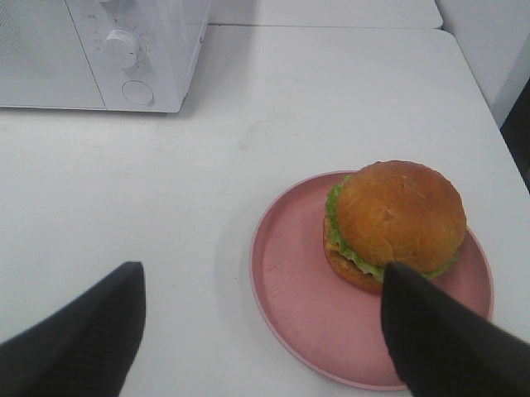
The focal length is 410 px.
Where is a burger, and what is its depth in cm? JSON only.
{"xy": [397, 217], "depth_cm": 32.0}
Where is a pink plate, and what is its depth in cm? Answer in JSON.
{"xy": [298, 282], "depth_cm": 38.2}
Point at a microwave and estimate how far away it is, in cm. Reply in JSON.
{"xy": [125, 50], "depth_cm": 43.6}
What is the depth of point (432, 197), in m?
0.324
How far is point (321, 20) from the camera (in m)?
0.697
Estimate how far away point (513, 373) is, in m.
0.068
